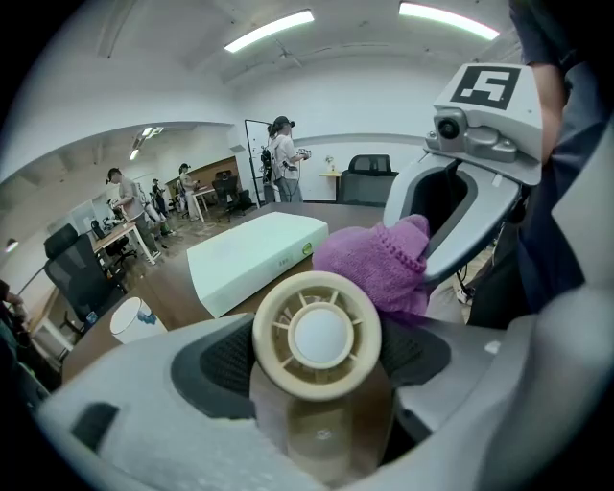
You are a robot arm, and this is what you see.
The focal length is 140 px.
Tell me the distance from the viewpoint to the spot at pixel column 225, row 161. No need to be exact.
About 323cm.
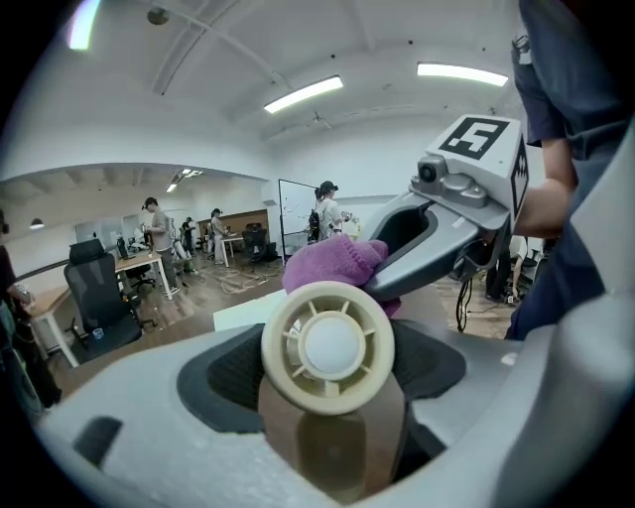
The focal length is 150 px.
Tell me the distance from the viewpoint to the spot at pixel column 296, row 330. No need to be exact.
About 7cm.
